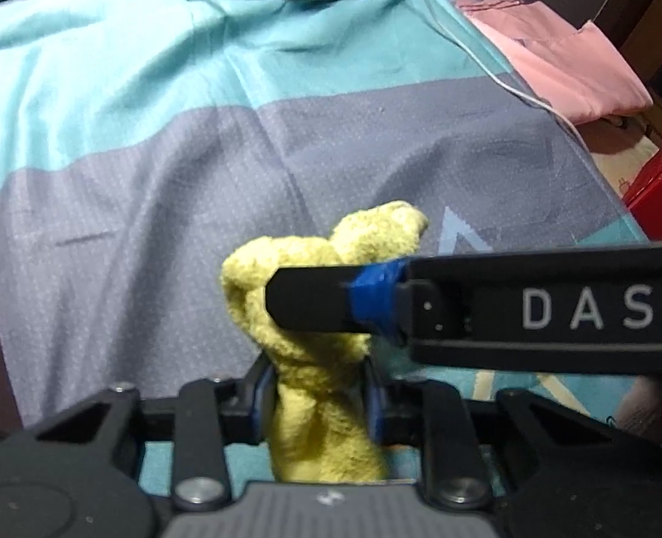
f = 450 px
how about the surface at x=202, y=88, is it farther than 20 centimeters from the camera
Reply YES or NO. YES
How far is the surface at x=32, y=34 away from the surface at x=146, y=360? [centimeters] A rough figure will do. approximately 29 centimeters
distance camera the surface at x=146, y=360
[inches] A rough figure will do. approximately 7 inches
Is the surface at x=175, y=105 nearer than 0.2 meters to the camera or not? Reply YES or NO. NO
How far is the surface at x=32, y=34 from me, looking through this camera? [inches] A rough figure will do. approximately 10 inches
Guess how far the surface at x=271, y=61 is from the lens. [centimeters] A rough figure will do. approximately 30 centimeters
